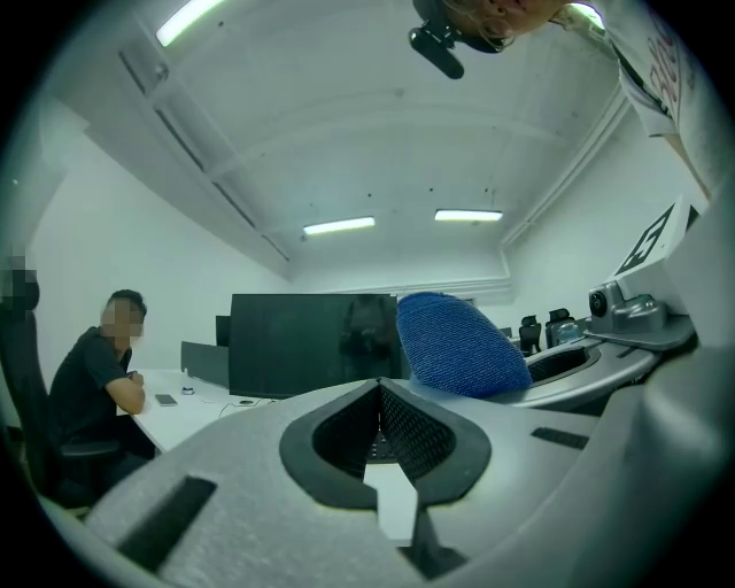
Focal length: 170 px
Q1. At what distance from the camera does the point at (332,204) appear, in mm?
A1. around 2932 millimeters

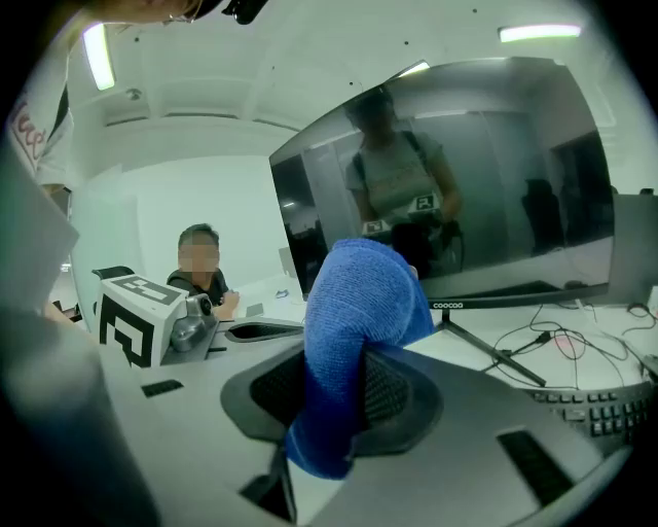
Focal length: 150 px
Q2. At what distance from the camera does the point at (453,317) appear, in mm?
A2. around 298 millimeters

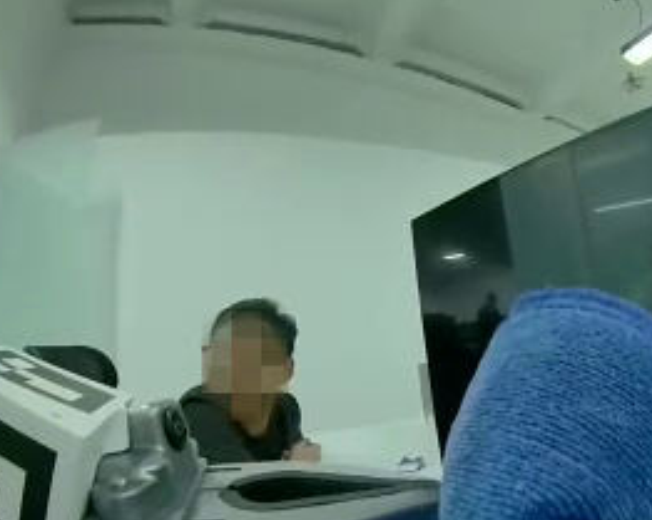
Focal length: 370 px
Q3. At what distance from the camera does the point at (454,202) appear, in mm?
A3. around 422 millimeters

